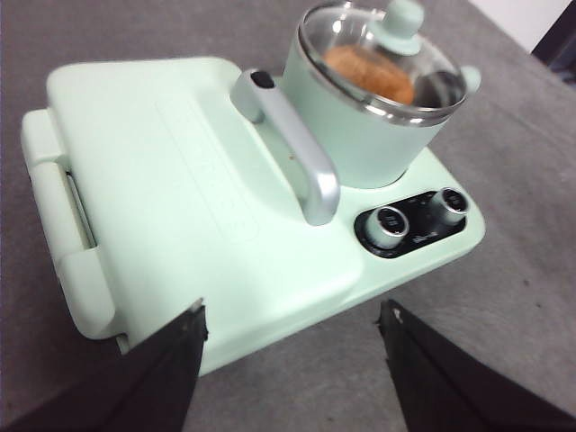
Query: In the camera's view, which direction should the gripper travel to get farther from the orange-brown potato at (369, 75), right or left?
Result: left
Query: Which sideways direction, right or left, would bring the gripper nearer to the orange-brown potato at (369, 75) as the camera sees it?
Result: right
